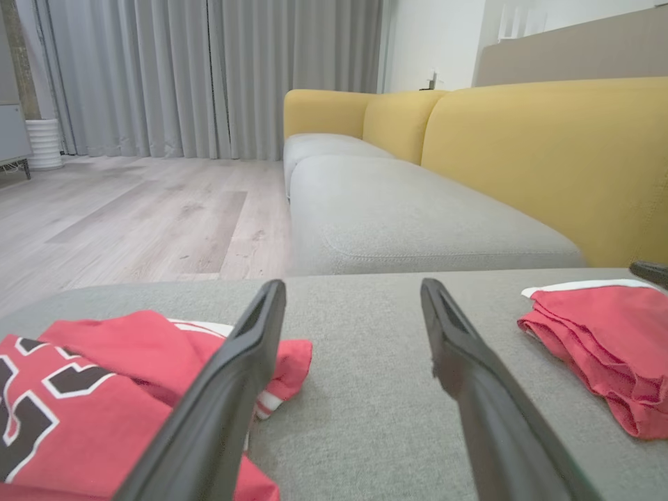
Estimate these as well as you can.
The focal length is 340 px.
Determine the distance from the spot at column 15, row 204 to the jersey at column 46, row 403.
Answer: about 2.31 metres
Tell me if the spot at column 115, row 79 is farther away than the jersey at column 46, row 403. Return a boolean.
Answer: true
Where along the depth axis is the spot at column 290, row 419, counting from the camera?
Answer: about 0.21 metres
